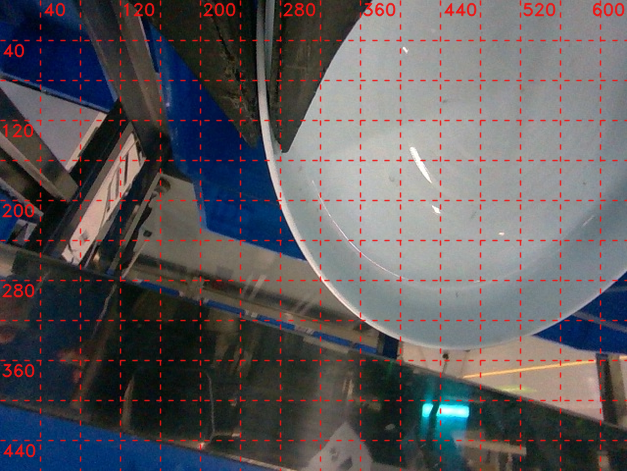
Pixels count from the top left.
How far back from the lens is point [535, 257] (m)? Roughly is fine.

The camera is separated from point [535, 257] by 0.15 m.

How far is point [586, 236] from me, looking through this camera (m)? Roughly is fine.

Measured from the camera, point [586, 236] is 0.15 m away.

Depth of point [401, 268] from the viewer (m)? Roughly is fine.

Relative to the camera, point [401, 268] sits at a depth of 0.13 m.

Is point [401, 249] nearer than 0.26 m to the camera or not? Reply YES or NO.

YES

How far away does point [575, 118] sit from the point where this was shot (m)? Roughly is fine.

The photo places point [575, 118] at a depth of 0.14 m.

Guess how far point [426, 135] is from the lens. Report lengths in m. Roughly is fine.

The z-distance from the camera to point [426, 135] is 0.12 m.

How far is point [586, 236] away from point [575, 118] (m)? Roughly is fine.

A straight line from point [586, 236] to point [575, 118] would be 0.04 m long.

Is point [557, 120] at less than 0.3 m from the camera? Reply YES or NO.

YES

